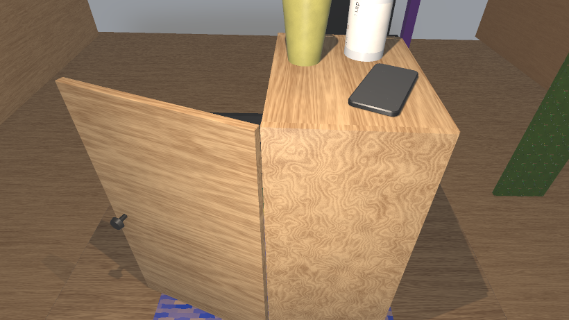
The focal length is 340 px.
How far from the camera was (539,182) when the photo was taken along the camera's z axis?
2.362m

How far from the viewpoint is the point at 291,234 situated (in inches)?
21.88

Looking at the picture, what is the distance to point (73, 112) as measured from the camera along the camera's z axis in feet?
1.802

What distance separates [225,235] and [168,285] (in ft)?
1.109

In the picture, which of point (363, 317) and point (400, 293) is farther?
point (400, 293)

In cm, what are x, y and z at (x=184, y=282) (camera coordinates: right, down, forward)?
(-22.4, 27.5, 77.3)

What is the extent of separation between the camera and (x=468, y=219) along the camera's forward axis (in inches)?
89.81

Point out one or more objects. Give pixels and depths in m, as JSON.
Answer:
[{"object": "phone", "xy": [384, 89], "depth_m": 0.490}, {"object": "cup", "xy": [305, 22], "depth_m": 0.517}]

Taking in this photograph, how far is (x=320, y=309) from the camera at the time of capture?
2.313 ft

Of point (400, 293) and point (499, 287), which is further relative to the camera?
point (499, 287)

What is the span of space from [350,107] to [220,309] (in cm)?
57.6

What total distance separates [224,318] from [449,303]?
559 mm

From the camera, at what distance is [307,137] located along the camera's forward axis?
432mm

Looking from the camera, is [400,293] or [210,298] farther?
[400,293]

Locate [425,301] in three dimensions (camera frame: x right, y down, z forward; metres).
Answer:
(0.358, 0.358, 0.852)

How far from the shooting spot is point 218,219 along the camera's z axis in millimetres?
569

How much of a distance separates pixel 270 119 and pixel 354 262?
0.313 metres

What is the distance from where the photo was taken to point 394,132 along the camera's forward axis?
42.1cm
